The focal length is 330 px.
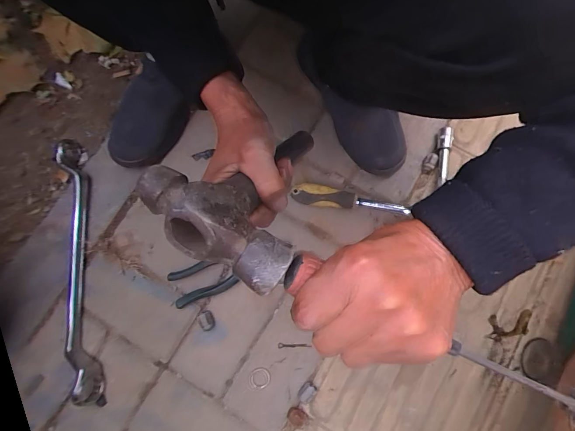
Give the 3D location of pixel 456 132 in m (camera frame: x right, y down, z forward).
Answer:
(0.298, -0.146, 0.580)

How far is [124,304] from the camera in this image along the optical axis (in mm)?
523

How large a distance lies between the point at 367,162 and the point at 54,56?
621 millimetres

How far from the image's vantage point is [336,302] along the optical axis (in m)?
0.18

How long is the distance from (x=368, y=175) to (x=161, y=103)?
1.194 feet

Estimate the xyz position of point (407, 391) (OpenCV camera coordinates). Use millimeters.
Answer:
(184, 270, 505)

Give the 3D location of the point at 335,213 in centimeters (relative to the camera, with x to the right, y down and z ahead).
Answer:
(8.0, -0.4, 55.2)

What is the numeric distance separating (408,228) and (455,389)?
1.400ft

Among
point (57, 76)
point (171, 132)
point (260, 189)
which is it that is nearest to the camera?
point (260, 189)

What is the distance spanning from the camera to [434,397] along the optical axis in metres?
0.50

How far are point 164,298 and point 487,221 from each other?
47.4cm

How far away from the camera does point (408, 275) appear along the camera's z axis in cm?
18.8

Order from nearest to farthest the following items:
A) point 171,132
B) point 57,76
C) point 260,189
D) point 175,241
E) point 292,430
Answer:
point 175,241 < point 260,189 < point 292,430 < point 171,132 < point 57,76

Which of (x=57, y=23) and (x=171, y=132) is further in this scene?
(x=57, y=23)

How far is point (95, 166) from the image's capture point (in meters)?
0.58

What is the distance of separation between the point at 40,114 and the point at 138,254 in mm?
338

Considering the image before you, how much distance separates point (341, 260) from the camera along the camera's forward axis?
0.19 metres

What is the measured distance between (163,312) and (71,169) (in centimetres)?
29.5

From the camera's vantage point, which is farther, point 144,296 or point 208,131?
point 208,131

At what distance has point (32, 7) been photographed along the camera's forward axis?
2.150ft

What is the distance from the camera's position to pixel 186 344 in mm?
519

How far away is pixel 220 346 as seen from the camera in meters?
0.52

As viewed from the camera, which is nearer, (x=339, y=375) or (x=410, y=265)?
(x=410, y=265)
